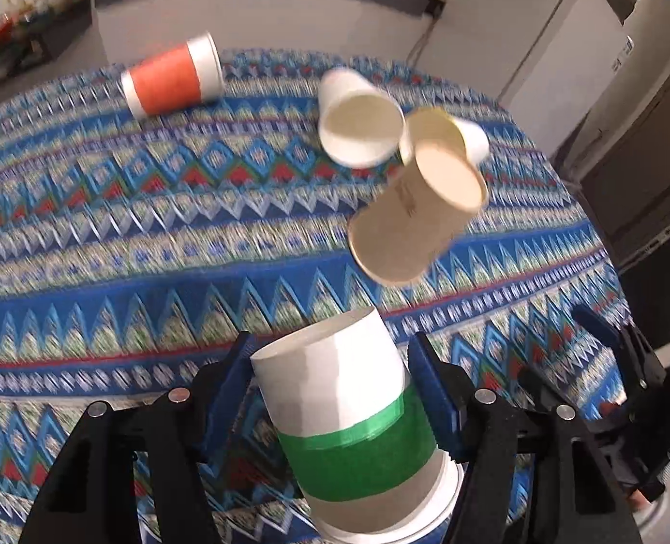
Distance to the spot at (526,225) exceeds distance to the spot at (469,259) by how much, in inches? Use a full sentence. In this image, the spot at (526,225) is behind the spot at (469,259) by roughly 2.3 inches.
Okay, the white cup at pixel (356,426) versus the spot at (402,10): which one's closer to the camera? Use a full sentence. Out of the white cup at pixel (356,426) and the spot at (402,10), closest to the camera is the white cup at pixel (356,426).
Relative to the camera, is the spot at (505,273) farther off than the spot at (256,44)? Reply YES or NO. NO.
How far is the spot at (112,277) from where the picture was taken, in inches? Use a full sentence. From the look of it, the spot at (112,277) is 6.2 inches from the camera.
